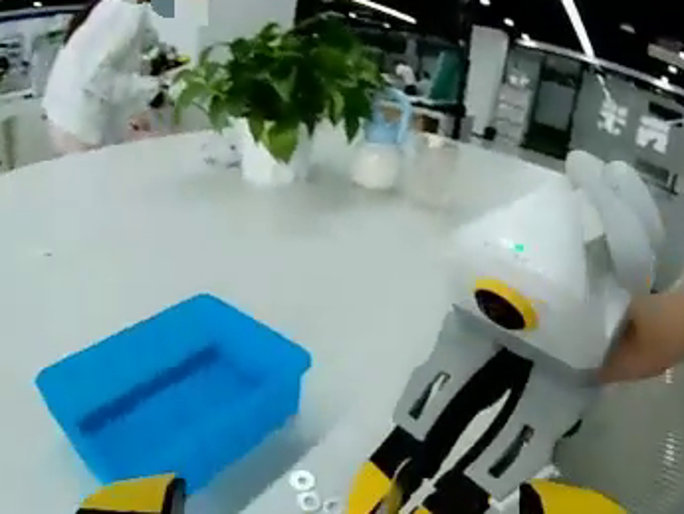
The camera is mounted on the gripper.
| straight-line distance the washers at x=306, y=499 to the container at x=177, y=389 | 13.7 centimeters |
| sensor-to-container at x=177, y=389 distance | 30.4 centimeters |
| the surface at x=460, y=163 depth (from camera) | 126.7 centimeters |
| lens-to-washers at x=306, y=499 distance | 23.7 centimeters |
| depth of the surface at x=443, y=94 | 188.2 centimeters |
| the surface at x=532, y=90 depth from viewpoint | 452.5 centimeters |
